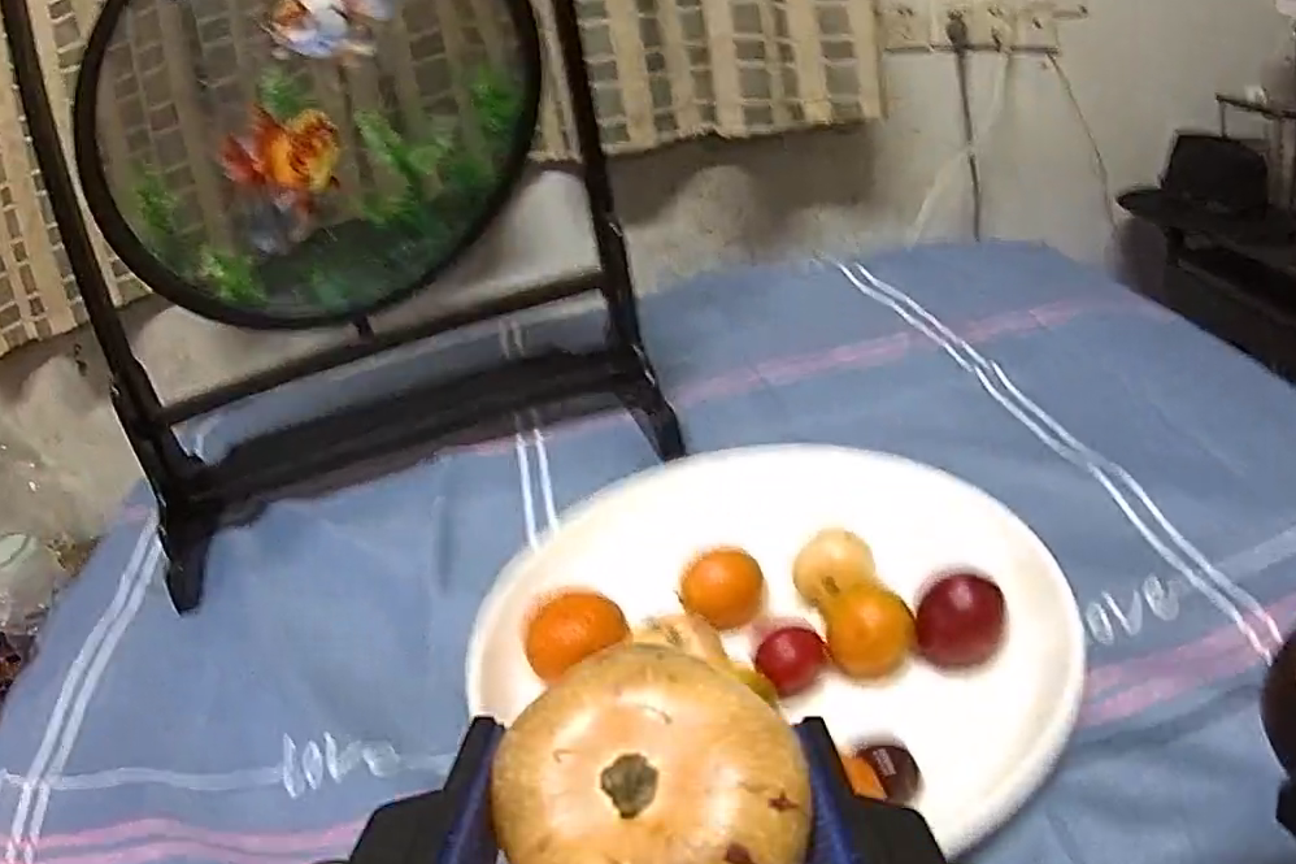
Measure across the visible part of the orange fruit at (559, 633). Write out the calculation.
Physical span ≈ 4.2 cm
Opposite edges: (526, 652), (614, 602)
Apparent span = √((614 - 526)² + (652 - 602)²) = 101 px
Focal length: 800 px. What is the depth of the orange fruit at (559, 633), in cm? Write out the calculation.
Distance = focal length × physical span / apparent span = 800 × 4.2 / 101 = 33.3 cm
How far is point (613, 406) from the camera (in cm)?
57.3
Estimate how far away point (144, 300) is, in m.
1.01
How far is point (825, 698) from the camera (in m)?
0.32
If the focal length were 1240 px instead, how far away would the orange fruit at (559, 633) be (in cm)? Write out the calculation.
Distance = focal length × physical span / apparent span = 1240 × 4.2 / 101 = 51.6 cm
